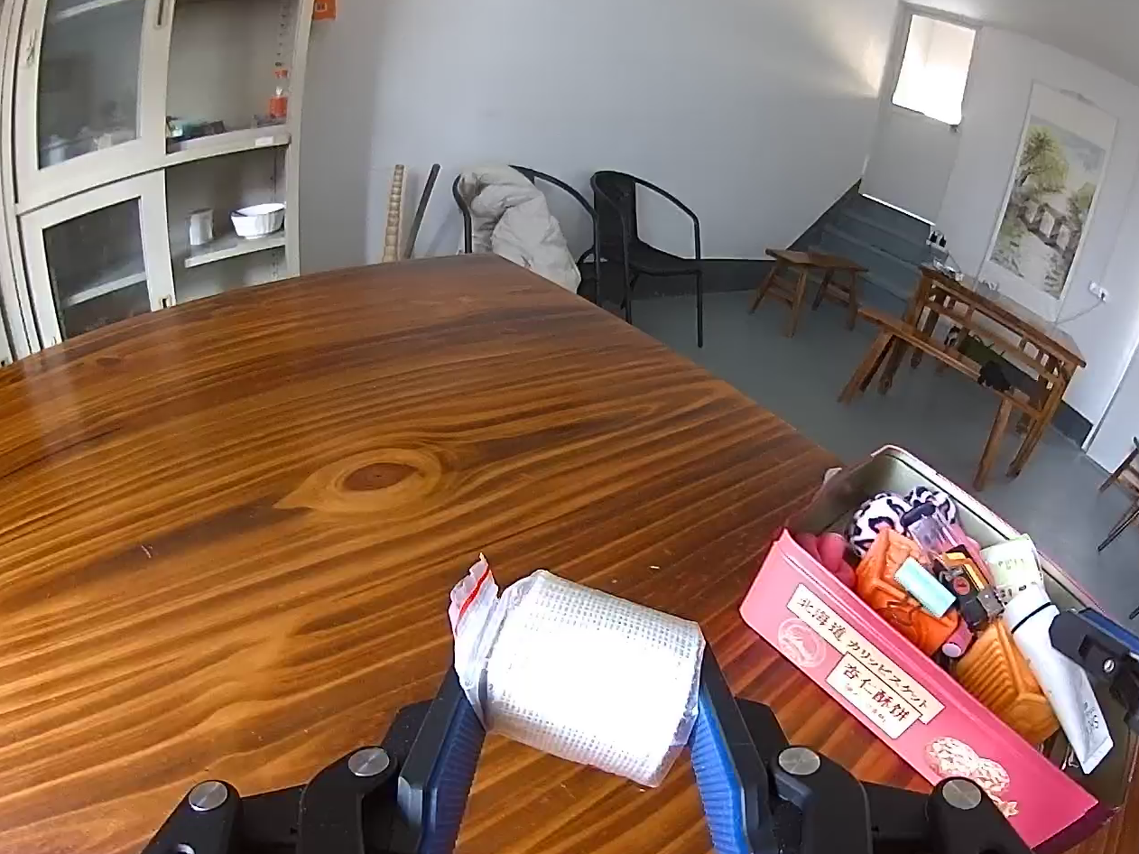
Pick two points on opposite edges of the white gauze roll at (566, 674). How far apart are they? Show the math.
Actual size ≈ 3.3 cm
Endpoints: (540, 749), (597, 590)
Apparent size = √((597 − 540)² + (749 − 590)²) = 169 px
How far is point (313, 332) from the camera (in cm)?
46.9
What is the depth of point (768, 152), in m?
2.743
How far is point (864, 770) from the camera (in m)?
0.219
